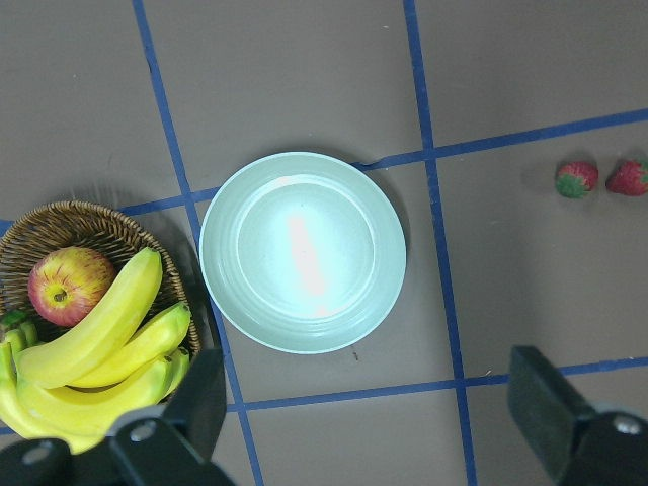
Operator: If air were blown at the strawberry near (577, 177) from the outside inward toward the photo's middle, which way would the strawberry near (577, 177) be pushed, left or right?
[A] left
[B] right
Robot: A
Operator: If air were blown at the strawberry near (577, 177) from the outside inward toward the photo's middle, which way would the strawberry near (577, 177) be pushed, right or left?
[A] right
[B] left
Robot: B
